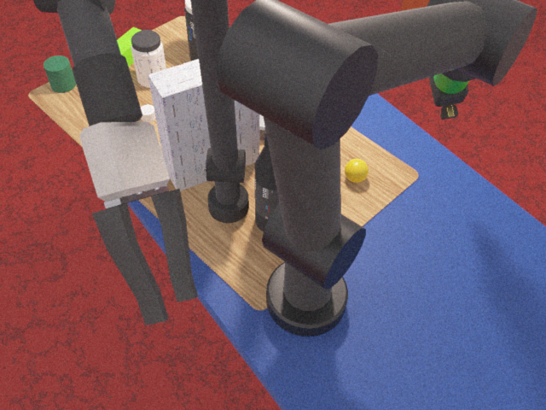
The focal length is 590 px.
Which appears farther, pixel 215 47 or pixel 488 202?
pixel 488 202

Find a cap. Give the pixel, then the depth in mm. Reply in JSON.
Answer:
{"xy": [148, 114], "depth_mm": 1138}

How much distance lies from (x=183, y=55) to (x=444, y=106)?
24.83 inches

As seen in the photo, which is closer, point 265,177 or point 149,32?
point 265,177

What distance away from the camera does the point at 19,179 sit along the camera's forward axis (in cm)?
227.0

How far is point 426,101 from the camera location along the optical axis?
2.600 metres

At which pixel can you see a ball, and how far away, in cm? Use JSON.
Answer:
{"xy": [356, 170], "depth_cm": 103.2}

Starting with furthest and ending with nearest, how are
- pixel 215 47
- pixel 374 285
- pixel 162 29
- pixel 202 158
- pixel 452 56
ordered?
1. pixel 162 29
2. pixel 202 158
3. pixel 374 285
4. pixel 215 47
5. pixel 452 56

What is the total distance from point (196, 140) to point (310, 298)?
1.081 ft

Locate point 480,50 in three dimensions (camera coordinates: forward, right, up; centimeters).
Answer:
(64.8, 22.9, 17.0)

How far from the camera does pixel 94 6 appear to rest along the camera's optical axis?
0.490 m

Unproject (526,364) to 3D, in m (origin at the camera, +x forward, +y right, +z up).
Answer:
(0.854, 0.370, -0.232)

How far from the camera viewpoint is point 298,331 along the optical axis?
86.0 cm

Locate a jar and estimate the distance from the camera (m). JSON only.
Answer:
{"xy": [147, 55], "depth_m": 1.145}

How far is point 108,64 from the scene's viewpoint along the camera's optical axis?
489mm

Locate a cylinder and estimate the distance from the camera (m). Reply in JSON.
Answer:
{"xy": [60, 73], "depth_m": 1.164}

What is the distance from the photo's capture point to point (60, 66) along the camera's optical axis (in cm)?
116.7

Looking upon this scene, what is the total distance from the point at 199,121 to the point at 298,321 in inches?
13.89

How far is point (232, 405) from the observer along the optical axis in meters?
1.739

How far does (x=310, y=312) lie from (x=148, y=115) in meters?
0.524

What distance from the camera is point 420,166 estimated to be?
1.096m
